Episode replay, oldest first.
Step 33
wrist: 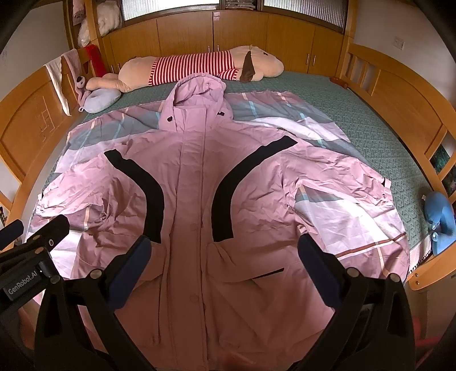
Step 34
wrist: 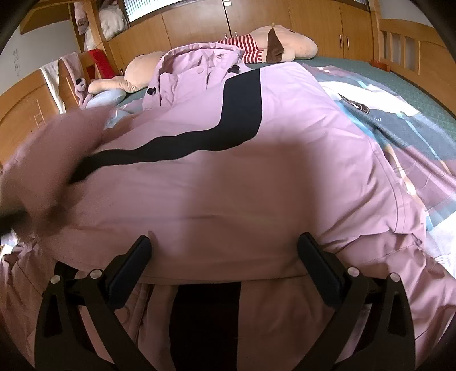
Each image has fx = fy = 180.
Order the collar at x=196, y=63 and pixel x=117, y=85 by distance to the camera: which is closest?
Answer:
the collar at x=196, y=63
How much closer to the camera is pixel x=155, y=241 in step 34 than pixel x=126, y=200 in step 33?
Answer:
285 mm
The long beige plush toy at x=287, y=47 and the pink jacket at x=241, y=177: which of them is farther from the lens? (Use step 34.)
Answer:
the long beige plush toy
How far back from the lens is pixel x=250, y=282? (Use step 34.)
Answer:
about 91 mm
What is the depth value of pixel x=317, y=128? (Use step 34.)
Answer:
about 140 mm
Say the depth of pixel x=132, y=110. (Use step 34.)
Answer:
about 482 mm
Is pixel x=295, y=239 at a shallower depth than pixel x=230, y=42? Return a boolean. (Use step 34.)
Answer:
true
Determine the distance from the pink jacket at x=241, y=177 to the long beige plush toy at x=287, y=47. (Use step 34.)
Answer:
about 784 mm
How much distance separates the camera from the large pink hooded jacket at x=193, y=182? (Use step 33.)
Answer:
about 431 mm
